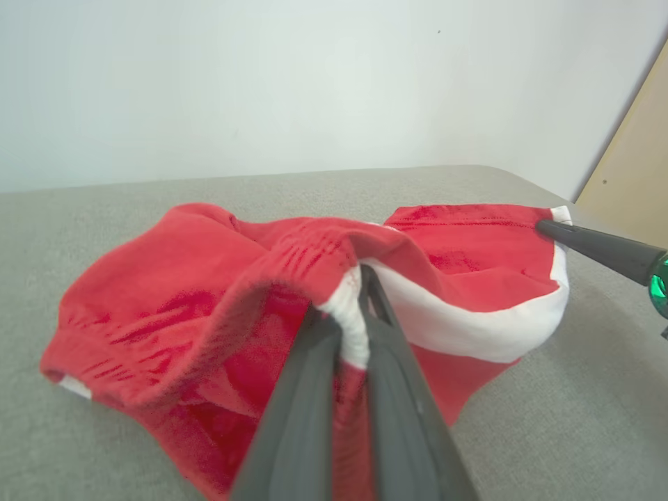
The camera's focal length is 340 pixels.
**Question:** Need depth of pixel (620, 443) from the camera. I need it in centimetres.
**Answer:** 21.7 centimetres.

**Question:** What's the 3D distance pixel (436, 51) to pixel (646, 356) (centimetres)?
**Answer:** 63.1 centimetres.

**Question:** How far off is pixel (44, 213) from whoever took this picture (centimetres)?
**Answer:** 30.2 centimetres.

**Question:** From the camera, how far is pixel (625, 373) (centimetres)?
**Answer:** 27.2 centimetres.

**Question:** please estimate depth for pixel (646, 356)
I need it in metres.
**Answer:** 0.296 metres.

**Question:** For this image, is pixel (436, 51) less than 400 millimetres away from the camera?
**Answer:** No.

